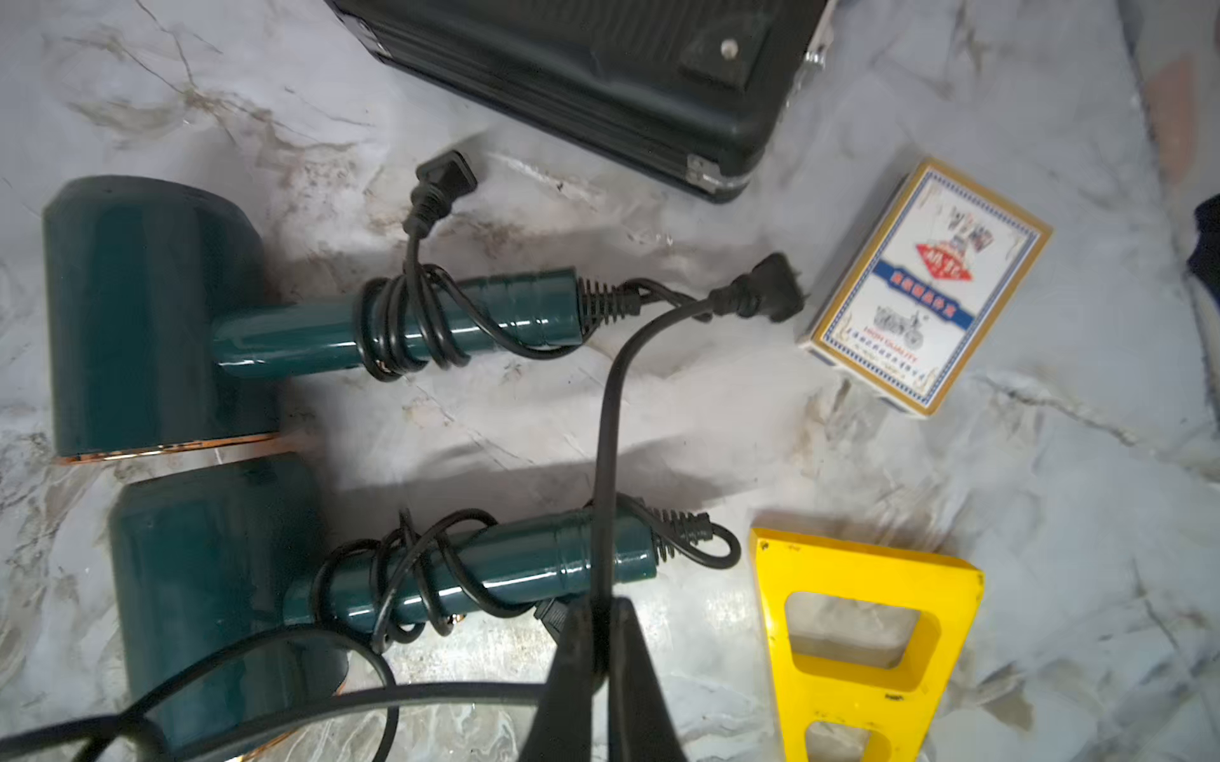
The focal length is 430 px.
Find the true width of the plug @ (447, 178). About 1.0 inches.
